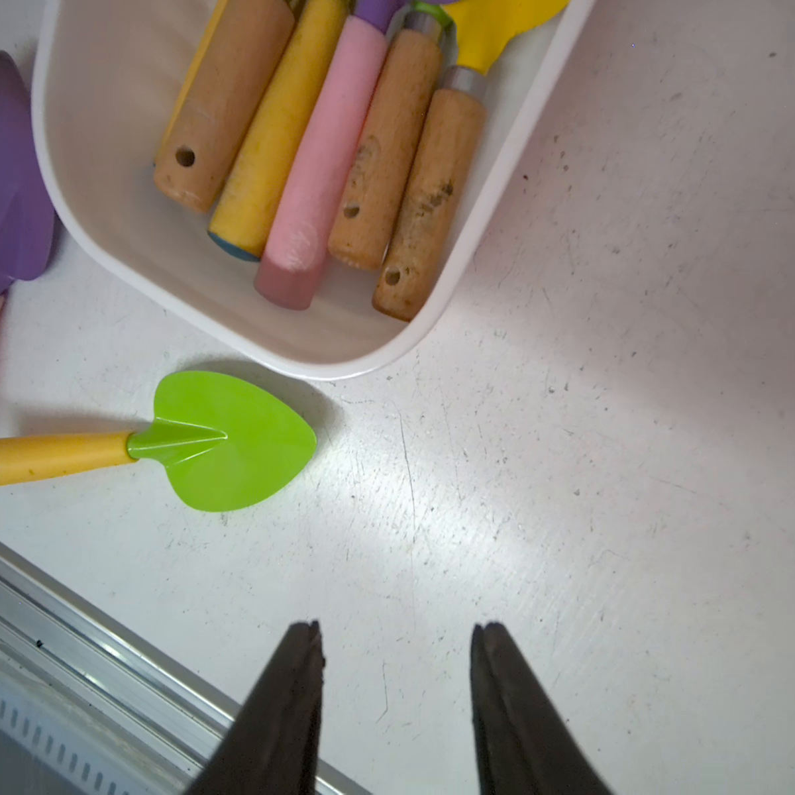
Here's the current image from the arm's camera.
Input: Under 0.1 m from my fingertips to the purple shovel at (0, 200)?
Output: No.
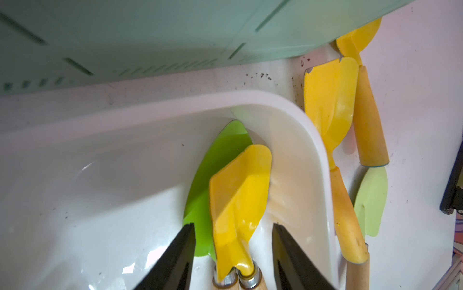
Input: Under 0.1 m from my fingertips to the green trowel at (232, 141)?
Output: Yes.
